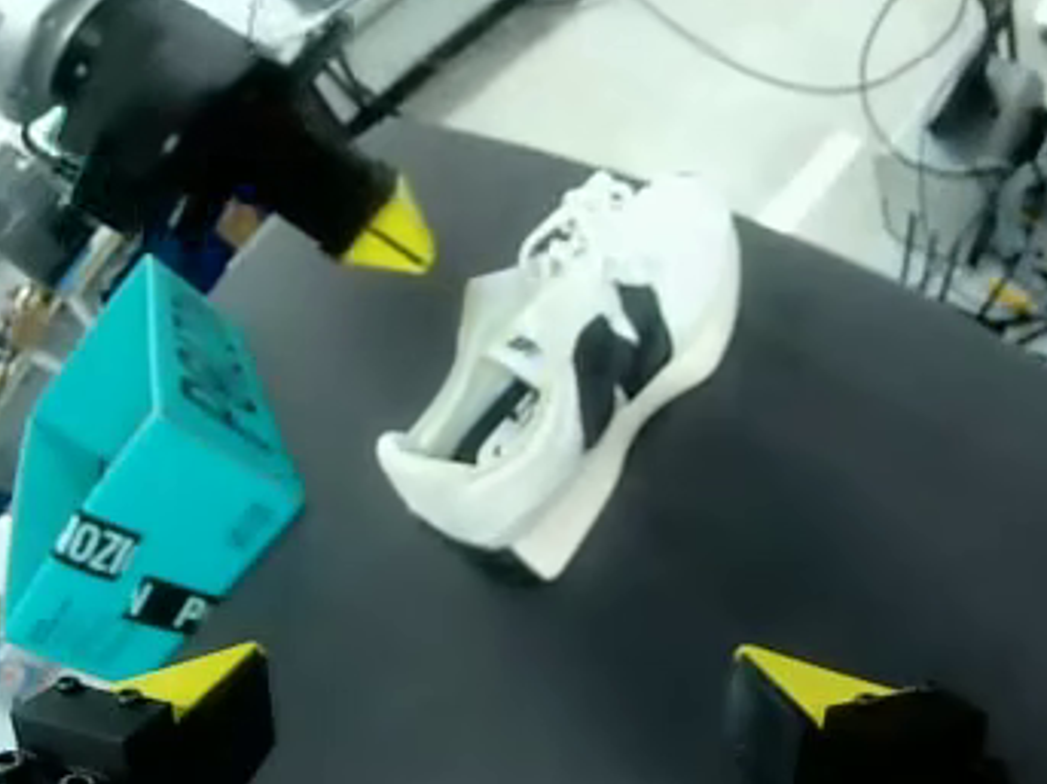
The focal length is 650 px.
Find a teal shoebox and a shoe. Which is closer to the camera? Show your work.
Teal shoebox: at (157, 489), depth ≈ 43.7 cm
Shoe: at (612, 315), depth ≈ 35.1 cm
Comparison: 35.1 < 43.7
Answer: shoe
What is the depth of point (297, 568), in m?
0.49
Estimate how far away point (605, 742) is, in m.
0.30
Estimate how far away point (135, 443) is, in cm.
41.1
